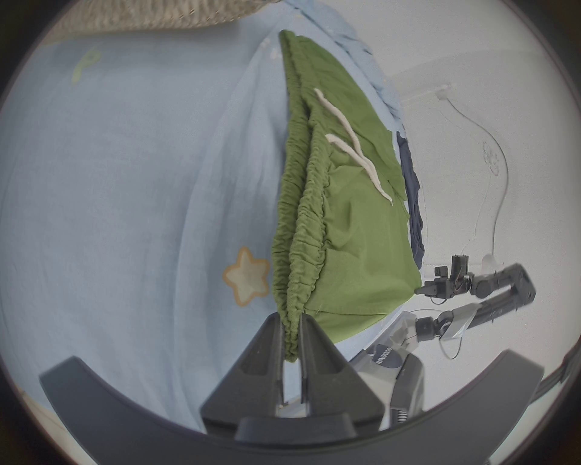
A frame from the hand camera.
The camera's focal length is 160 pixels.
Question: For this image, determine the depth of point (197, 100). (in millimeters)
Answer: About 79 mm

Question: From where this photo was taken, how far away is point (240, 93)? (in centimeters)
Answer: About 10.0 cm

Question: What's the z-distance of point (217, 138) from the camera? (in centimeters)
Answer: About 9.0 cm

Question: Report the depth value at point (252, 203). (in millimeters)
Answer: About 107 mm

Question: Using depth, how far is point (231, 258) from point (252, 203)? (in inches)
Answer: About 1.6 in

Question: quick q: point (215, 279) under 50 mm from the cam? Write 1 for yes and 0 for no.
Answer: 0

